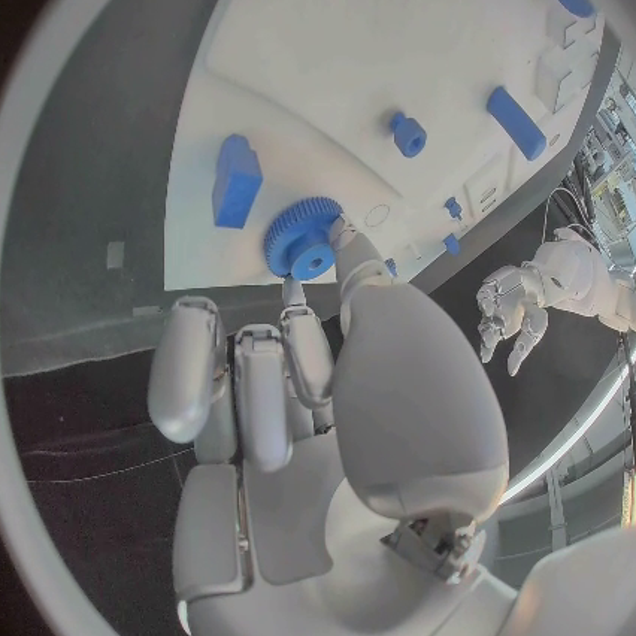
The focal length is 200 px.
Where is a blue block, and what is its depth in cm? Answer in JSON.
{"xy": [235, 179], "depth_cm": 5.4}
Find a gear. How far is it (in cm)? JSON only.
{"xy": [300, 241], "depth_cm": 11.5}
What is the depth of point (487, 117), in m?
0.086
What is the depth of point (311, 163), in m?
0.091
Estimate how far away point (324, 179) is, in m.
0.104
